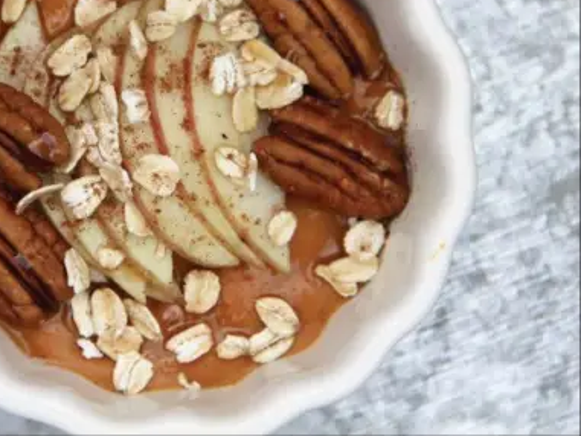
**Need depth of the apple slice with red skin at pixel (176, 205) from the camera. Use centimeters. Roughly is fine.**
37 cm

